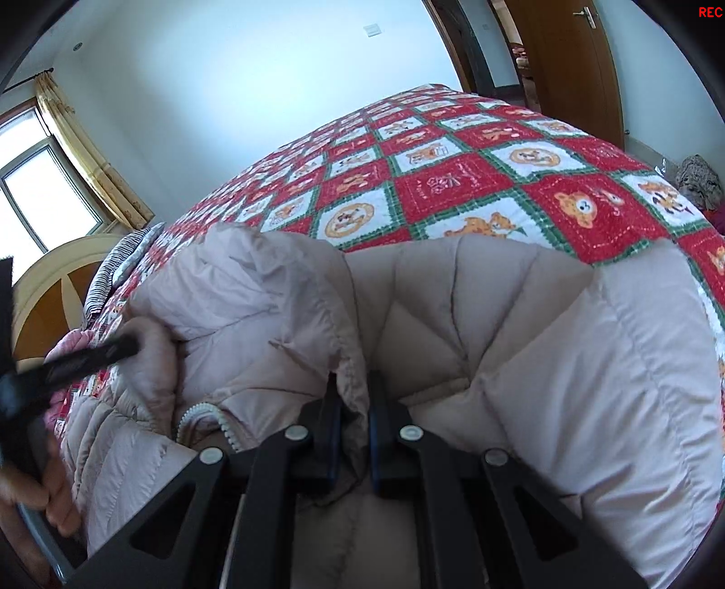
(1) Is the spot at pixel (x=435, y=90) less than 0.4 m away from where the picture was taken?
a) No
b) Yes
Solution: a
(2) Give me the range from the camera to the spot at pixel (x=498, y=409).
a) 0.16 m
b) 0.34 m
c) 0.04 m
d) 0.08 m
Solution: d
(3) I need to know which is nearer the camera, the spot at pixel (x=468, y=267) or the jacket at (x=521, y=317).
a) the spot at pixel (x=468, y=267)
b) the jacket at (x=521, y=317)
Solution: b
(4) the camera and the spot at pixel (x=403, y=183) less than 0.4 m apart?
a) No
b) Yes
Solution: b
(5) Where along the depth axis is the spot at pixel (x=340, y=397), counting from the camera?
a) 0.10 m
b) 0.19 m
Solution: a
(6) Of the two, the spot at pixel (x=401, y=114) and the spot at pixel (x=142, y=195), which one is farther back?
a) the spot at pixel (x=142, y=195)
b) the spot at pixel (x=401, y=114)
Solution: a
